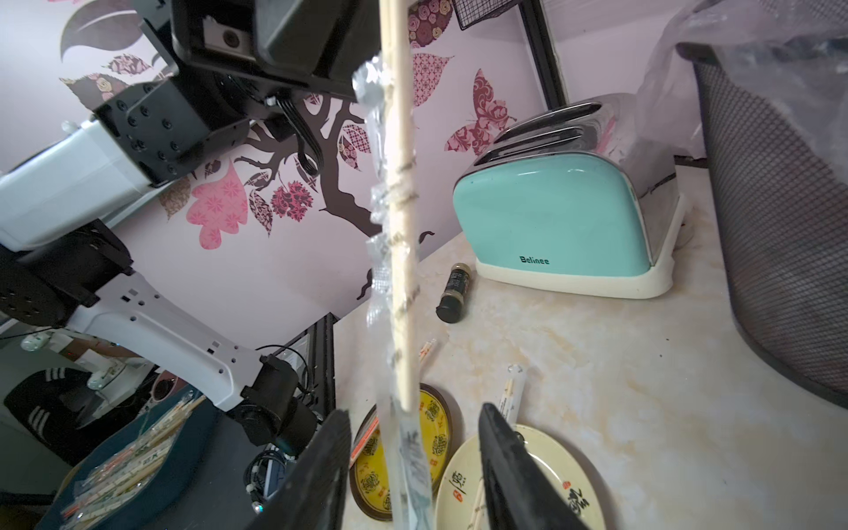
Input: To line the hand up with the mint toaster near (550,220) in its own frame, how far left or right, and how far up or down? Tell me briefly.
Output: The gripper should go 0.169 m right and 0.041 m down.
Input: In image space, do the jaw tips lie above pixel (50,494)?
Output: Yes.
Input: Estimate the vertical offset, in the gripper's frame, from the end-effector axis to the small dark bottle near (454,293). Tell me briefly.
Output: You'd move 0.195 m down.
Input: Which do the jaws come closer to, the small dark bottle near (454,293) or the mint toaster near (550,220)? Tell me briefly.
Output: Pretty sure it's the mint toaster.
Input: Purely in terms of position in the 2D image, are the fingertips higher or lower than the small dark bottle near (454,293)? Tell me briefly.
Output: In the 2D image, the fingertips appear lower than the small dark bottle near (454,293).
